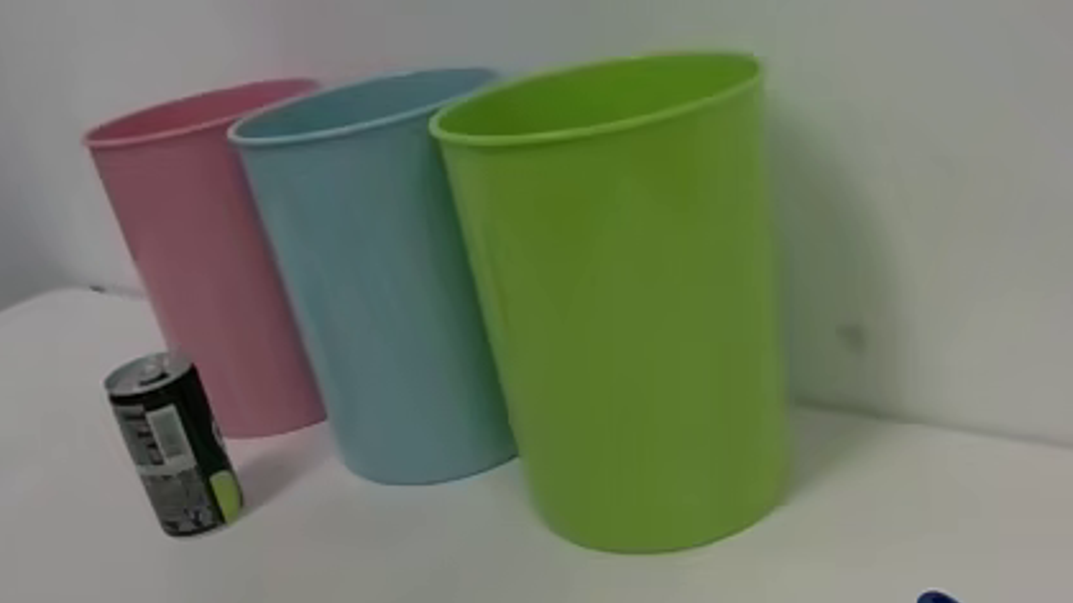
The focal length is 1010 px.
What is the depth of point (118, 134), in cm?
75.8
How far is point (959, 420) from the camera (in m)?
0.561
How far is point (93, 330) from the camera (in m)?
0.978
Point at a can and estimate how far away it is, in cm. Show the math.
Location: (172, 445)
Edge pixels: (143, 359), (208, 533)
Apparent span = sqrt((208 - 143)^2 + (533 - 359)^2) = 186 px
Real span: about 11.3 cm
Depth = focal length * real span / apparent span = 1010 * 11.3 / 186 = 61.4 cm
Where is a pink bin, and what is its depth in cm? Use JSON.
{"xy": [205, 254], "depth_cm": 66.6}
